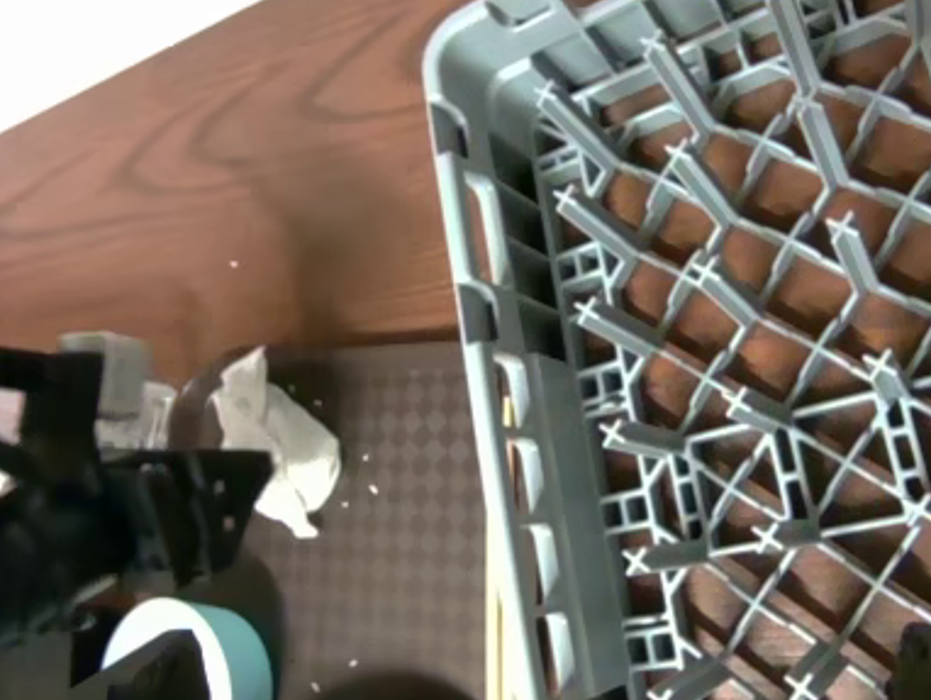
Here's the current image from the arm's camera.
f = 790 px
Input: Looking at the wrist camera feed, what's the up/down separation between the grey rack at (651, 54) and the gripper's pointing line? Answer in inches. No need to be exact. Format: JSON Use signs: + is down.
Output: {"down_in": -3}
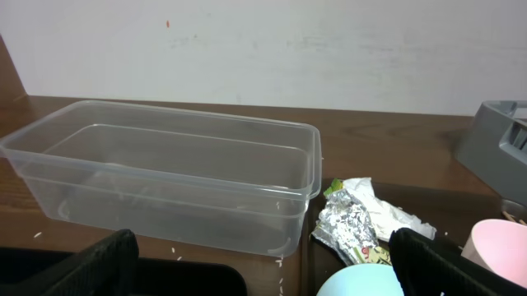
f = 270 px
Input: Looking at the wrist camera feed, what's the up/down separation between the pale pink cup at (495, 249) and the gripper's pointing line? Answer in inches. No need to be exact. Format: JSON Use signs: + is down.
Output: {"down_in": 4}
